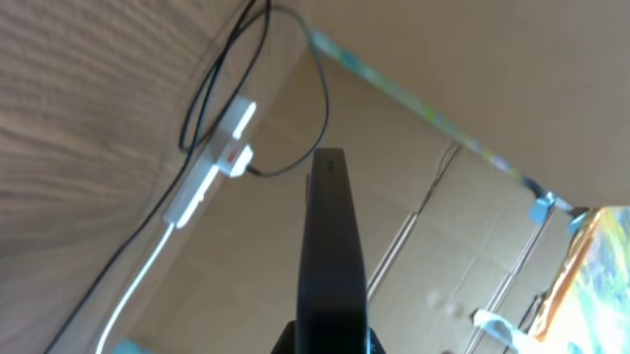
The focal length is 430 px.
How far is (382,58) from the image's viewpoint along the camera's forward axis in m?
0.901

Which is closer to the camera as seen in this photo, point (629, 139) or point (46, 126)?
point (46, 126)

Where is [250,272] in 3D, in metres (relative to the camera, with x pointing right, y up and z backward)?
(-0.154, -0.229, -1.021)

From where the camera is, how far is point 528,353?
1082mm

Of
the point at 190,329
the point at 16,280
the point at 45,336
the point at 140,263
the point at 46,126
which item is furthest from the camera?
the point at 190,329

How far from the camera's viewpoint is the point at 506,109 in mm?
789

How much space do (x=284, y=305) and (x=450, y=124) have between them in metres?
0.610

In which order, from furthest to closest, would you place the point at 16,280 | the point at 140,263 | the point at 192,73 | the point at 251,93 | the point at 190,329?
the point at 190,329 → the point at 251,93 → the point at 140,263 → the point at 192,73 → the point at 16,280

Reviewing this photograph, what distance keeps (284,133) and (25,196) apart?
0.807 metres

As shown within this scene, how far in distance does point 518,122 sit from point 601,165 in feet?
0.561

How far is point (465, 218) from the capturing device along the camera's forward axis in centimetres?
107.2

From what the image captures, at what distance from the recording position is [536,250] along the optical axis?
108.9 cm

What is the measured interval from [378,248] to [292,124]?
373 mm

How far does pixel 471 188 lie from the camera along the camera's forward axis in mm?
1074

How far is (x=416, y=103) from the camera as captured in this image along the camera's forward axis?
106.0 cm

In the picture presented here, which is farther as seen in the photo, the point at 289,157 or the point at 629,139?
the point at 289,157

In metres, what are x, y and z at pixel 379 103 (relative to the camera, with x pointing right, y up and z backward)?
(0.162, 0.181, -1.058)

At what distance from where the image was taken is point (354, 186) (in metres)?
1.050

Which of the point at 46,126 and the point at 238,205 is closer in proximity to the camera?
the point at 46,126

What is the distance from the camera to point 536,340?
1.088m

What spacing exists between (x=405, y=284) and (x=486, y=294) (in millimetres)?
223

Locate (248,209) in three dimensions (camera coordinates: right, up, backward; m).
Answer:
(-0.157, -0.079, -1.024)

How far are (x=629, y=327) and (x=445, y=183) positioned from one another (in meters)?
0.681
